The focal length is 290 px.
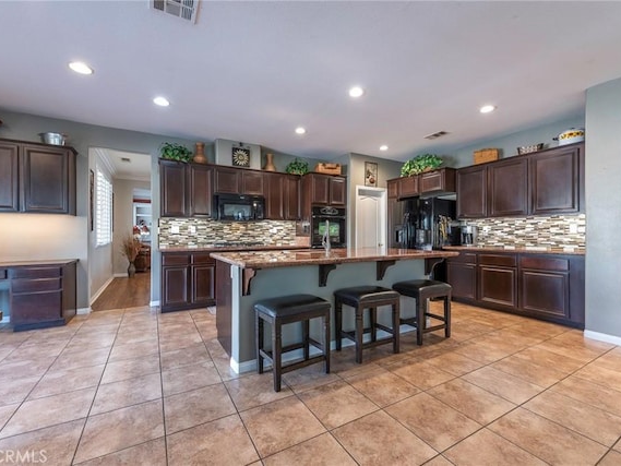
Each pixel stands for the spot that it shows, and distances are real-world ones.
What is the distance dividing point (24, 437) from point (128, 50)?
9.28 ft

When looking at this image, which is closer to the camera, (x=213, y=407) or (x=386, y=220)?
(x=213, y=407)

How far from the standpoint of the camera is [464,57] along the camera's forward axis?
8.43 feet

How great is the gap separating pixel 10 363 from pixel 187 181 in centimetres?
294

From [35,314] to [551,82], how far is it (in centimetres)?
625

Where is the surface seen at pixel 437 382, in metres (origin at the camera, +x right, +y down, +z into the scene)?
(0.96, 1.14, 2.21)

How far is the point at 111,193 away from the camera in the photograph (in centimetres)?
709

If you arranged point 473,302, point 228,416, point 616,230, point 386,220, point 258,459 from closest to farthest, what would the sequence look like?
point 258,459, point 228,416, point 616,230, point 473,302, point 386,220

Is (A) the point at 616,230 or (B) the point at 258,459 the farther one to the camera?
(A) the point at 616,230

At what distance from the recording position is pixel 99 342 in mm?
2924

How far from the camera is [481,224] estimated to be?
16.6 ft

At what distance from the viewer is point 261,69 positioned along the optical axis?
2.69m

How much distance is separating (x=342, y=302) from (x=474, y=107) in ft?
9.74

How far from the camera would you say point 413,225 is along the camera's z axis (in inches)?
209

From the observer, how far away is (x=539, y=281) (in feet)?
12.3

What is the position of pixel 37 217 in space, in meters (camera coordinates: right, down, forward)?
(-3.71, -0.21, 3.74)

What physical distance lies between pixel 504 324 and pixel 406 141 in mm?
3127

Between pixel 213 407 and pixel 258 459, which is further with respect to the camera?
pixel 213 407

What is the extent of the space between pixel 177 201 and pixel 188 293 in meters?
1.44

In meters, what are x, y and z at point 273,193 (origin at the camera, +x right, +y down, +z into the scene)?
(-0.70, -0.72, 5.22)

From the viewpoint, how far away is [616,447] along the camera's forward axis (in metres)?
1.58

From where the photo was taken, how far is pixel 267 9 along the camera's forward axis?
1976 millimetres

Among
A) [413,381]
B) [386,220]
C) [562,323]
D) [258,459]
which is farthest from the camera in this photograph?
[386,220]
